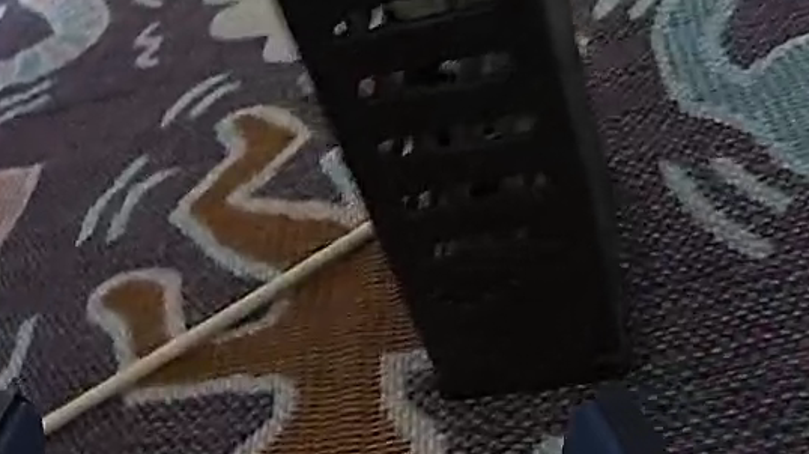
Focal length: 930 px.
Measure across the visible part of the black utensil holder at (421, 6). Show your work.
Actual size ≈ 4.6 cm
Edge pixels: (357, 180), (585, 95)
Apparent size = √((585 − 357)² + (180 − 95)²) = 243 px
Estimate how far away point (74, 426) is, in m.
0.26
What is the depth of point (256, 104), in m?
0.36
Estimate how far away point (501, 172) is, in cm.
16.9
